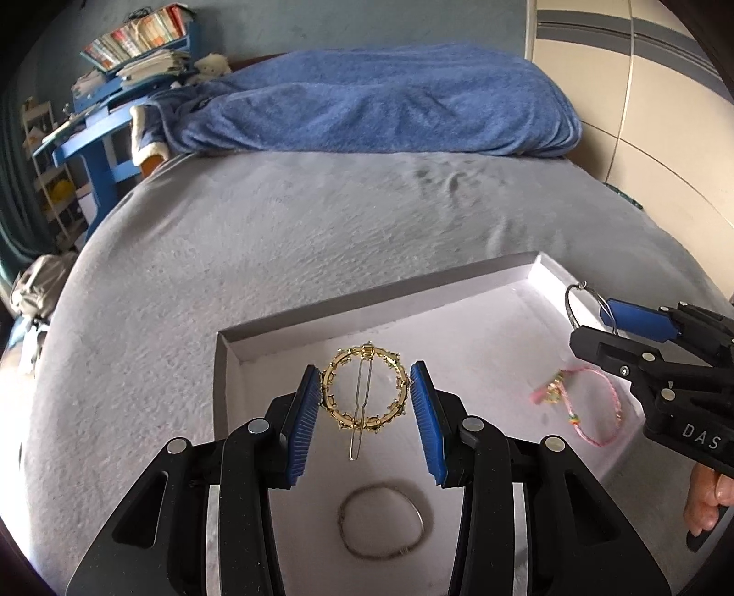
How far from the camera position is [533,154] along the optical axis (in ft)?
2.231

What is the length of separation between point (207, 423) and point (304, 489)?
8.0 cm

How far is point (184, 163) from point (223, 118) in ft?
0.532

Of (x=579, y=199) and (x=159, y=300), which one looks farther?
(x=579, y=199)

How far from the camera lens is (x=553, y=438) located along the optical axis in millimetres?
61

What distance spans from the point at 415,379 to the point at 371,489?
7.9 centimetres

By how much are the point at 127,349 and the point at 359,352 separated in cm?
22.5

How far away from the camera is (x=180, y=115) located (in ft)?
1.702

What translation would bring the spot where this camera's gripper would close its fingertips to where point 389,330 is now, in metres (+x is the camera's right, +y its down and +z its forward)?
(0.017, -0.014, 0.084)

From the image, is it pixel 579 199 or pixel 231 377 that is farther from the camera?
pixel 579 199

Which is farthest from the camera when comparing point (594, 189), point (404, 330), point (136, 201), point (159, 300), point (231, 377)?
point (594, 189)

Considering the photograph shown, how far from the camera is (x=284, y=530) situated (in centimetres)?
11.2

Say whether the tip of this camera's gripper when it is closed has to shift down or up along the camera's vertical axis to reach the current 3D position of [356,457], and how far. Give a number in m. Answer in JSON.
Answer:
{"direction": "down", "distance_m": 0.055}

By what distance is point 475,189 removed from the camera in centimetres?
43.3

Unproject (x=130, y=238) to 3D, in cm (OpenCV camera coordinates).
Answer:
(-34.9, -9.6, 30.0)

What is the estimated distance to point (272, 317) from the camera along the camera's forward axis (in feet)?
0.591

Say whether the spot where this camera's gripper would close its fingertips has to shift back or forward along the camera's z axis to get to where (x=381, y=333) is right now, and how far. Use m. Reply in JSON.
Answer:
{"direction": "forward", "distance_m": 0.082}

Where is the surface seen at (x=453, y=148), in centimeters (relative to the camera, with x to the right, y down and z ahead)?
(23.1, -41.8, 65.7)

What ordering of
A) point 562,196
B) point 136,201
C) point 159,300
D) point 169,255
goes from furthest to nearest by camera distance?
point 562,196 → point 136,201 → point 169,255 → point 159,300

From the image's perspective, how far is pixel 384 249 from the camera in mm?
298

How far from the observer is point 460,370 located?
189 millimetres

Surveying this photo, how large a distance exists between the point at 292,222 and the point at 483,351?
265mm

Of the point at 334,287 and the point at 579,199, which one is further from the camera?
the point at 579,199

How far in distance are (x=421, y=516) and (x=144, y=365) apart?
23.4cm

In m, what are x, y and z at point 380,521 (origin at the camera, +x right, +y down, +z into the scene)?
(0.007, 0.118, 0.119)

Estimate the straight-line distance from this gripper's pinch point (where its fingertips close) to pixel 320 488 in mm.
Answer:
74

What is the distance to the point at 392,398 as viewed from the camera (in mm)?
176
